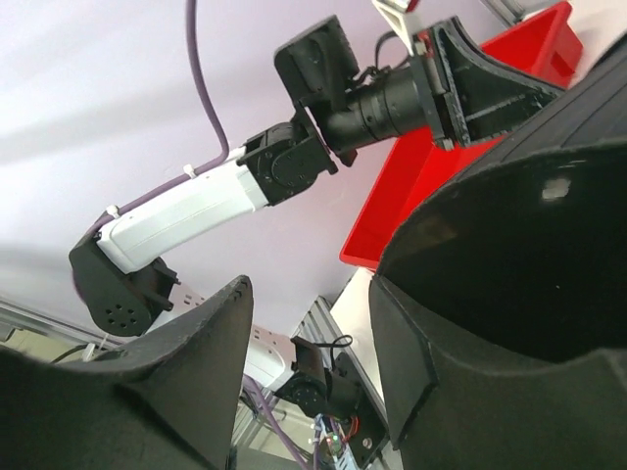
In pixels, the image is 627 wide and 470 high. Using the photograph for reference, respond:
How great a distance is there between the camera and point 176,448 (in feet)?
0.23

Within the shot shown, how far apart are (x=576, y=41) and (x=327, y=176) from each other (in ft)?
1.52

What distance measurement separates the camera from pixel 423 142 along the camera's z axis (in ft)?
2.50

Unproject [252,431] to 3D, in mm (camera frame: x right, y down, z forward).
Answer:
(-137, 422, 827)

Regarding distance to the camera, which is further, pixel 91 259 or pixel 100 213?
pixel 100 213

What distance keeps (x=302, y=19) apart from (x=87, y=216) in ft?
1.77

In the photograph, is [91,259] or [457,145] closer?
[91,259]

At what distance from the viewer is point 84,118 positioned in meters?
0.65

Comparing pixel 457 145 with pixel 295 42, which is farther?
pixel 457 145

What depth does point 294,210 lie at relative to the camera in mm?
809

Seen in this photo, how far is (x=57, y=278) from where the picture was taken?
0.72 m

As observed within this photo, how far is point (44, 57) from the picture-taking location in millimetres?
610

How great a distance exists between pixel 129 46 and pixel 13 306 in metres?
0.52

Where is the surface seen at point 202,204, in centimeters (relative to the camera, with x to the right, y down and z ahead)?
(-11.3, -3.4, 38.0)

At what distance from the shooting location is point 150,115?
2.220 feet

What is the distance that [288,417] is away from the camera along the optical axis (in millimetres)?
747

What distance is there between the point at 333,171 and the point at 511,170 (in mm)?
262

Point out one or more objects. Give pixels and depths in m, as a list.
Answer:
- container [529, 245]: 0.122 m
